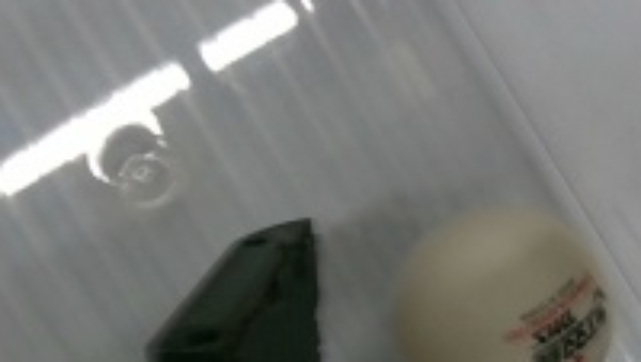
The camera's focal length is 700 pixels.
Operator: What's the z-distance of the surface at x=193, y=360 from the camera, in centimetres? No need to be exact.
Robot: Its depth is about 7 cm.
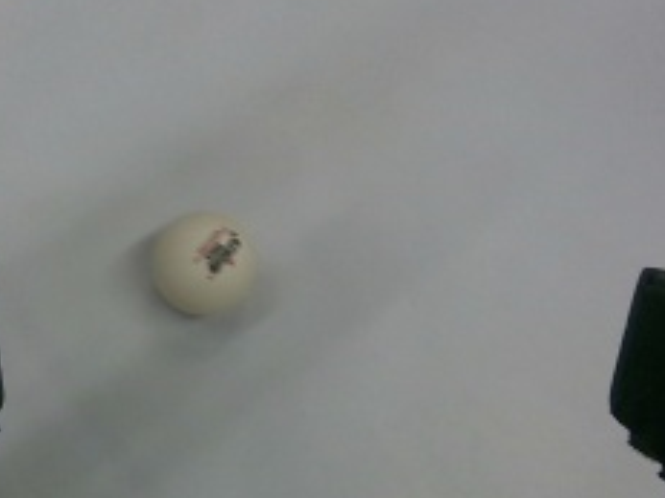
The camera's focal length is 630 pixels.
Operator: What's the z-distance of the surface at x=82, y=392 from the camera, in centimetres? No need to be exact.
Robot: Its depth is about 23 cm.
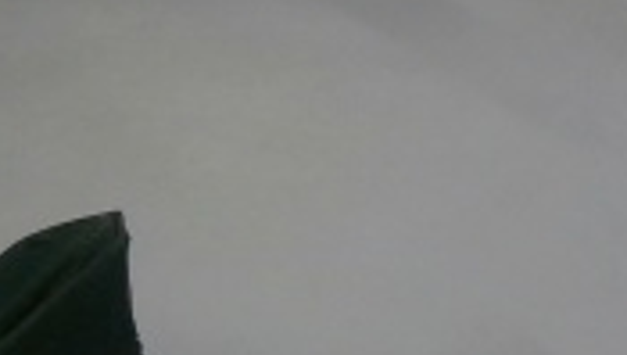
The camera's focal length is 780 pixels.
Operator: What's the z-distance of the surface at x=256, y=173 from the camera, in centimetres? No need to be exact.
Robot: Its depth is about 23 cm.
